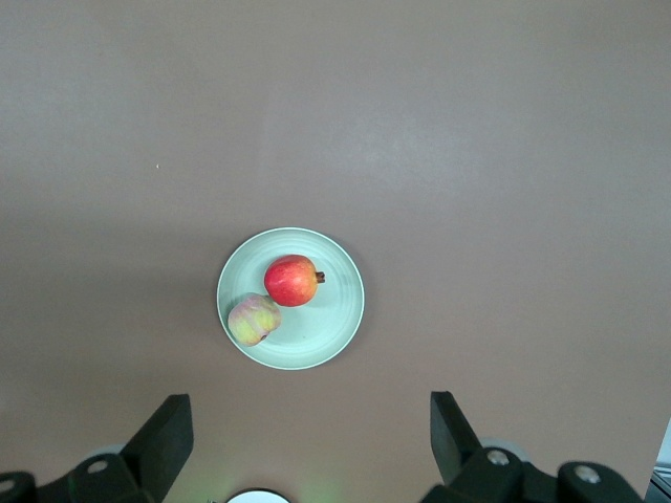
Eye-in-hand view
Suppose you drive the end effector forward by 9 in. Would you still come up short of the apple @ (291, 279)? yes
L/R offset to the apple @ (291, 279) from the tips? Estimate: 0.048 m left.
